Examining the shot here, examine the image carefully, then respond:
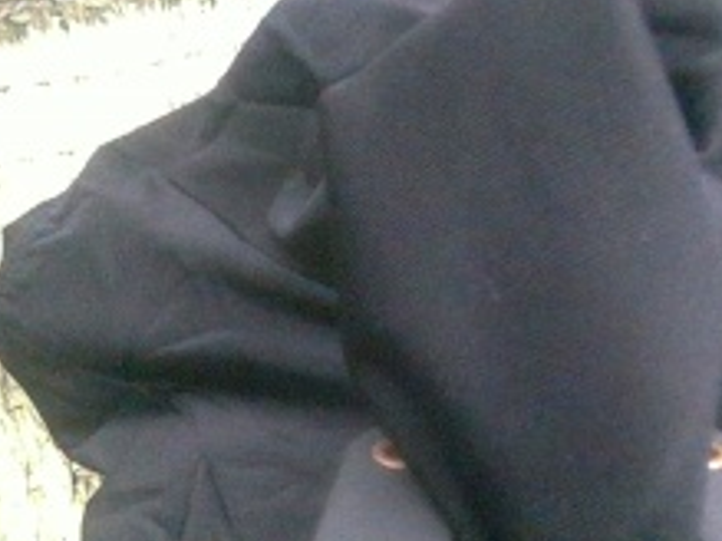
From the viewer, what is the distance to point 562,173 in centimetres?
6.4

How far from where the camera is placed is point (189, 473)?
15.0 centimetres

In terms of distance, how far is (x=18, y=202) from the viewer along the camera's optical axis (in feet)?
0.735

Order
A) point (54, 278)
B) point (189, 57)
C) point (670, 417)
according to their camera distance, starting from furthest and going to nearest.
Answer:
point (189, 57) > point (54, 278) > point (670, 417)

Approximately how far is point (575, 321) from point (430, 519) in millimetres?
24

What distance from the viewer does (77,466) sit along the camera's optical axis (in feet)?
0.605

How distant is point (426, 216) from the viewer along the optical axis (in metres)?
0.070

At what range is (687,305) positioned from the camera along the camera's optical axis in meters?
0.062

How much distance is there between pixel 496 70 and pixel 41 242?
13.8cm

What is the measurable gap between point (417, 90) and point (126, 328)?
11.1 centimetres

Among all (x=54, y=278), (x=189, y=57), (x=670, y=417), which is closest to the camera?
(x=670, y=417)

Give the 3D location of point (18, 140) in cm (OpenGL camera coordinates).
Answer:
(-10.5, 4.0, -23.5)

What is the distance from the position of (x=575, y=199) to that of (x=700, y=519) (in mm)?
32

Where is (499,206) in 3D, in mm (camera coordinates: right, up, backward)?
(13, 6, -67)

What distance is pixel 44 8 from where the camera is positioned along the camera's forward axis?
251mm

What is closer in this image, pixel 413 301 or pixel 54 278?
pixel 413 301

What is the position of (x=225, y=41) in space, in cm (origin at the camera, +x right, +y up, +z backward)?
(-4.4, 7.5, -24.5)

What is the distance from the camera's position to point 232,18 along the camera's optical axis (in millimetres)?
249

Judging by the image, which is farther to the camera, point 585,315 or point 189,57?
point 189,57

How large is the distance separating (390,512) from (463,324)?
0.78 inches

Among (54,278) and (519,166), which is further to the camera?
(54,278)

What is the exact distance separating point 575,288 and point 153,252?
0.115m

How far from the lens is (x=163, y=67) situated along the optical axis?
24.2 cm
